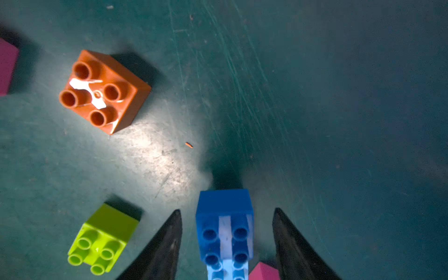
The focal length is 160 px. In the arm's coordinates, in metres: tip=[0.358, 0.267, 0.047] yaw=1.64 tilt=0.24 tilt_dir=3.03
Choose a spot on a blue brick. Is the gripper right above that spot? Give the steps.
Blue brick: pixel (222, 233)
Where the gripper would land: (230, 227)
Error right in the picture ≈ -0.005 m
Error up in the picture ≈ 0.001 m
Picture right, in the arm's axes = (cos(yaw), sin(yaw)) = (cos(1.64), sin(1.64)) = (-0.069, 0.998)
Picture up, in the arm's axes = (-sin(yaw), cos(yaw)) = (-0.998, -0.069)
Move = error right · picture right + error up · picture up = -0.005 · (-0.069, 0.998) + 0.001 · (-0.998, -0.069) = (-0.001, -0.005) m
Target = tip + move = (0.358, 0.267) + (-0.001, -0.005) = (0.357, 0.262) m
Distance to move = √((-0.001)² + (-0.005)²) = 0.005 m
Lined up (within 0.02 m)? 0.005 < 0.02, so yes
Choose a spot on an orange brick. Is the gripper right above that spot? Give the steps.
Orange brick: pixel (102, 92)
Where the gripper would land: (230, 227)
Error right in the picture ≈ -0.072 m
Error up in the picture ≈ 0.073 m
Picture right, in the arm's axes = (cos(yaw), sin(yaw)) = (cos(1.64), sin(1.64)) = (-0.069, 0.998)
Picture up, in the arm's axes = (-sin(yaw), cos(yaw)) = (-0.998, -0.069)
Move = error right · picture right + error up · picture up = -0.072 · (-0.069, 0.998) + 0.073 · (-0.998, -0.069) = (-0.068, -0.077) m
Target = tip + move = (0.358, 0.267) + (-0.068, -0.077) = (0.290, 0.190) m
Distance to move = √((-0.068)² + (-0.077)²) = 0.103 m
Lined up (within 0.02 m)? 0.103 ≥ 0.02, so no
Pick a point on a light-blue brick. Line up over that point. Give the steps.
Light-blue brick: pixel (228, 269)
Where the gripper would land: (230, 227)
Error right in the picture ≈ -0.001 m
Error up in the picture ≈ -0.024 m
Picture right, in the arm's axes = (cos(yaw), sin(yaw)) = (cos(1.64), sin(1.64)) = (-0.069, 0.998)
Picture up, in the arm's axes = (-sin(yaw), cos(yaw)) = (-0.998, -0.069)
Move = error right · picture right + error up · picture up = -0.001 · (-0.069, 0.998) + (-0.024) · (-0.998, -0.069) = (0.024, 0.001) m
Target = tip + move = (0.358, 0.267) + (0.024, 0.001) = (0.382, 0.268) m
Distance to move = √(0.024² + 0.001²) = 0.024 m
Lined up before moving (within 0.02 m)? 0.024 ≥ 0.02, so no
